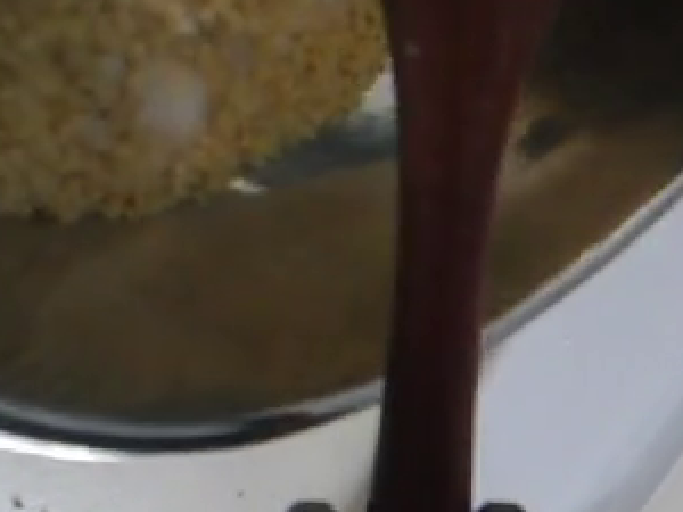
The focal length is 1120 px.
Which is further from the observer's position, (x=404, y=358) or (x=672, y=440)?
(x=672, y=440)

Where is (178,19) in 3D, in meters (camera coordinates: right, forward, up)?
(-0.014, 0.102, 0.021)

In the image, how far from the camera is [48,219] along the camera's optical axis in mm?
108

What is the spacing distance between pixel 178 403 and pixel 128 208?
2.4 centimetres

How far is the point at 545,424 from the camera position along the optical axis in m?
0.353

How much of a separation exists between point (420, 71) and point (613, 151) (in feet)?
0.139

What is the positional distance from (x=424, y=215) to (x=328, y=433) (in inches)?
6.60

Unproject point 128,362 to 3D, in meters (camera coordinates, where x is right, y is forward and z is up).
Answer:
(-0.019, 0.102, -0.010)

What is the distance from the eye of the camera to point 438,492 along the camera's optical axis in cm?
10.2

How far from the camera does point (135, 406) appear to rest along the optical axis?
0.099 meters

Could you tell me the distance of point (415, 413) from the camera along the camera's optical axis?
103 mm

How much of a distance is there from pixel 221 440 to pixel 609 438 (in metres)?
0.325

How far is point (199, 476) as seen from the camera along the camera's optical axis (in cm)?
24.1

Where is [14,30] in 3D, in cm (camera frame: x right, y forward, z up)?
(-2.5, 9.0, 1.7)

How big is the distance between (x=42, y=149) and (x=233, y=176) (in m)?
0.030

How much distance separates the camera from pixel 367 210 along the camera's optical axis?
0.133 metres

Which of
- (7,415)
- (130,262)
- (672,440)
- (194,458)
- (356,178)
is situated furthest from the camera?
(672,440)

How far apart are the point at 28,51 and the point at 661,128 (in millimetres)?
79

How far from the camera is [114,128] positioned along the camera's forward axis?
105 mm

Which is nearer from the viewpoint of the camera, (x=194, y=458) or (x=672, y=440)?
(x=194, y=458)

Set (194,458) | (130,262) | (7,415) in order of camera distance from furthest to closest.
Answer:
(194,458)
(130,262)
(7,415)

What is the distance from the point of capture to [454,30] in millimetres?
105

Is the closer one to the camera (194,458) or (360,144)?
(360,144)
